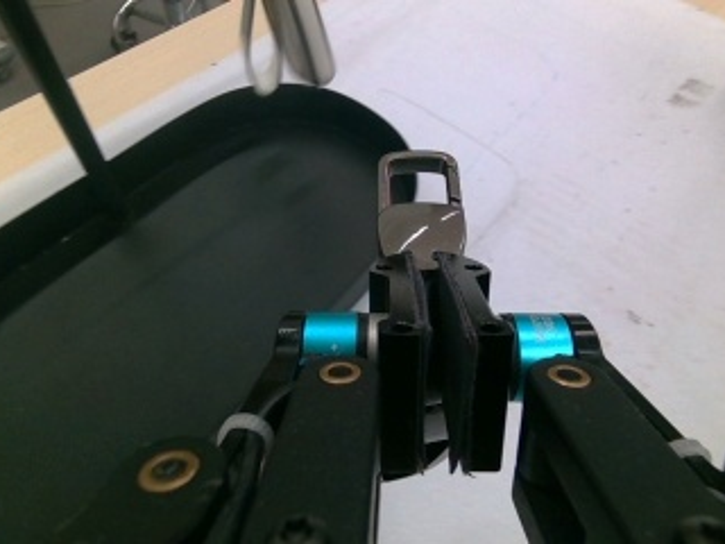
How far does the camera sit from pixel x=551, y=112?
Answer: About 14.8 inches
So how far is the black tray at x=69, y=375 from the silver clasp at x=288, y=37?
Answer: About 7.8 inches
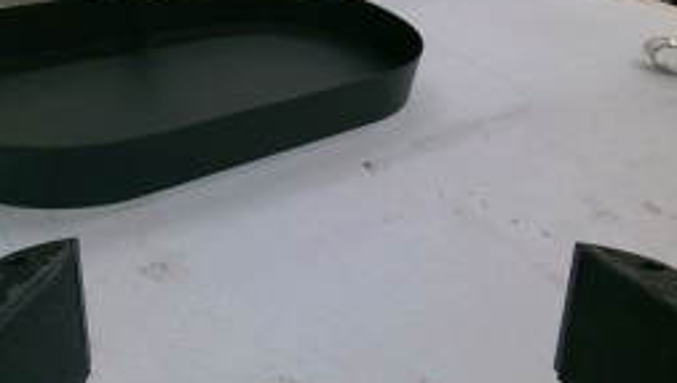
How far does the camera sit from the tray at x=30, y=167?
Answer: About 8.6 inches
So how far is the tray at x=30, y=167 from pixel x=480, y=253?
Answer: About 7.5 inches
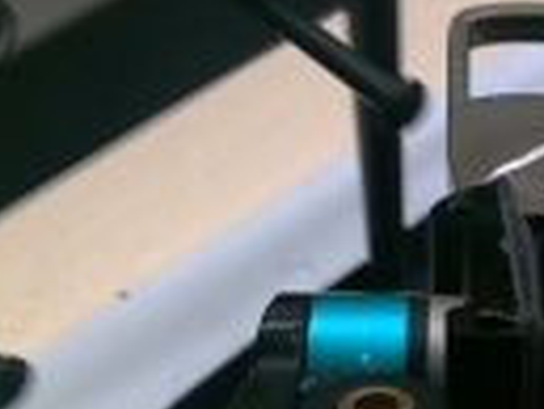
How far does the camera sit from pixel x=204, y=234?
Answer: About 15.0 inches
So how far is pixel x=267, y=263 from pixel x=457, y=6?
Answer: About 6.8 inches
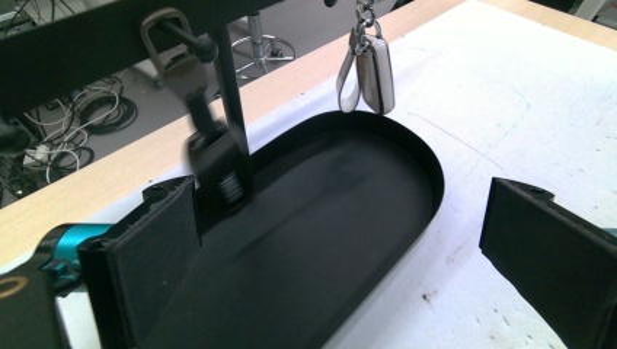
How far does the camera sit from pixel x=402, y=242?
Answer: About 10.6 inches
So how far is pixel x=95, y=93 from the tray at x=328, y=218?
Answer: About 57.5 inches
